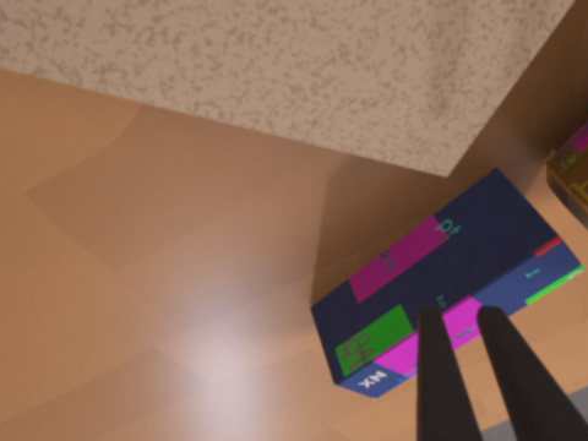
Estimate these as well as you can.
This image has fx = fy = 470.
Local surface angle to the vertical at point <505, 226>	0 deg
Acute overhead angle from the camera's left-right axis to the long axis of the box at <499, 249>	43 deg
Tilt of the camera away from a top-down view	45 deg
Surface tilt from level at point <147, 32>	0 deg
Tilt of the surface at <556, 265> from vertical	90 deg
